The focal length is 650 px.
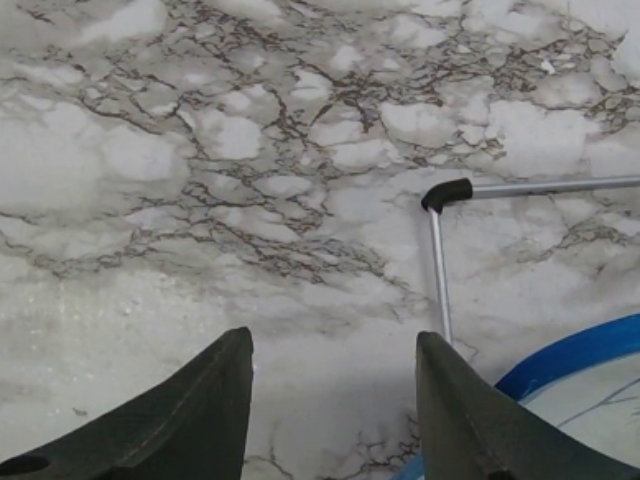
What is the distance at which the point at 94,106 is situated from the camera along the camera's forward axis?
0.297 meters

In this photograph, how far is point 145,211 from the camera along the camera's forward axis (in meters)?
0.294

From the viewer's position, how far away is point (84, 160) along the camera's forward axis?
11.53 inches

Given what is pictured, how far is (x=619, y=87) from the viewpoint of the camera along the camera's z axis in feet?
1.147

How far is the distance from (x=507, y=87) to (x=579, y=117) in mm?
44

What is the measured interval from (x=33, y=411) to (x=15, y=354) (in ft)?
0.083

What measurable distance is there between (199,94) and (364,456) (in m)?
0.184

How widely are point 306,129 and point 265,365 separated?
4.48 inches

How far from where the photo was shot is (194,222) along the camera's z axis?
0.297m

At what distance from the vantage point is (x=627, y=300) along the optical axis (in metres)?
0.330

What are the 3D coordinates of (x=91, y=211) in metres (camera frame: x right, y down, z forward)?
(-0.100, -0.012, 0.290)

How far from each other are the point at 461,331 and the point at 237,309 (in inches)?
4.25

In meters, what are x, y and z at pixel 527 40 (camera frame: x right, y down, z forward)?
(0.112, -0.108, 0.344)

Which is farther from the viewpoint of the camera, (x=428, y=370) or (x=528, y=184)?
(x=528, y=184)

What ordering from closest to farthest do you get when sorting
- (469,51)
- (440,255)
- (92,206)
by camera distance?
(92,206) → (440,255) → (469,51)

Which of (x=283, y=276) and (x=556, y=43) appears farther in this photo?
(x=556, y=43)

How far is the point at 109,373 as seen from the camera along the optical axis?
280mm

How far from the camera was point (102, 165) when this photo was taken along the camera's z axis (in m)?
0.294

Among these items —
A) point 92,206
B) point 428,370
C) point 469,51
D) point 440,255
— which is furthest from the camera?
point 469,51

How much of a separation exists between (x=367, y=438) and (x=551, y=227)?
0.468 feet

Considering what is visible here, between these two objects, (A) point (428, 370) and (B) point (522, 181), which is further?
(B) point (522, 181)

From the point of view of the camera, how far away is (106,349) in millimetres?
282

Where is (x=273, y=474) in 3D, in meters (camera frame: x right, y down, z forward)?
(-0.020, 0.105, 0.285)
